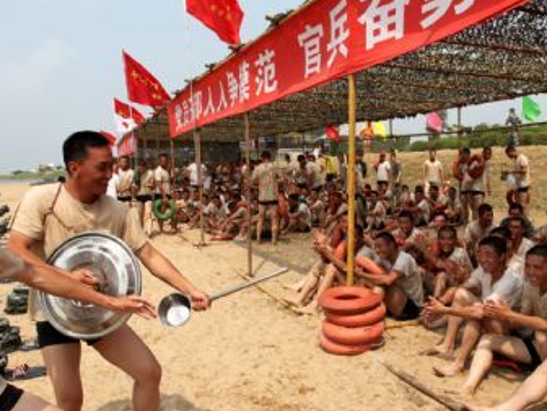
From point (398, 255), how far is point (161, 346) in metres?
2.89

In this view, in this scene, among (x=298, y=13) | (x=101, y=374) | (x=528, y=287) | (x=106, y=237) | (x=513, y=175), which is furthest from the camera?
(x=513, y=175)

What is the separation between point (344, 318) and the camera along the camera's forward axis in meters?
4.78

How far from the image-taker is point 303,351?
16.3ft

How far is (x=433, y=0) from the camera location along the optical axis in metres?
3.85

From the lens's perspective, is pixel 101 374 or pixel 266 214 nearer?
pixel 101 374

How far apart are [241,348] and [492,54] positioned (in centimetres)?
478

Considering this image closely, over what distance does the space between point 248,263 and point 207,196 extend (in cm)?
641

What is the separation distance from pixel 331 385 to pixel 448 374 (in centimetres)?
106

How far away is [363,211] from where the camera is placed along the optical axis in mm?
9361

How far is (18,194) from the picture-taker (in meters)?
40.6

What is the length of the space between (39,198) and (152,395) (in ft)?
4.48

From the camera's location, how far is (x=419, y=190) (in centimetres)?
1011

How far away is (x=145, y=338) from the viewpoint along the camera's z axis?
18.7 feet

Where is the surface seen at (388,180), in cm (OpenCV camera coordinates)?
(340, -74, 1391)

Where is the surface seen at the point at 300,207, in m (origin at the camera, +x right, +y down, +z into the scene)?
(0.71, 0.07, 12.20)

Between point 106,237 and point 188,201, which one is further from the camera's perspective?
point 188,201

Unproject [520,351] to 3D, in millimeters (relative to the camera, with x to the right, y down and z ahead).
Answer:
(2155, 1271, 4023)

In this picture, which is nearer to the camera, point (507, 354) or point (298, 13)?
point (507, 354)

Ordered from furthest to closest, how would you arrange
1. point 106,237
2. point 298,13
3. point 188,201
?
point 188,201 > point 298,13 > point 106,237

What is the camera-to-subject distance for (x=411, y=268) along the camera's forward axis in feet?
17.9

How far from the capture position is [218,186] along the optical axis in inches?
627

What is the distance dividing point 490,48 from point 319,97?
4.57 m
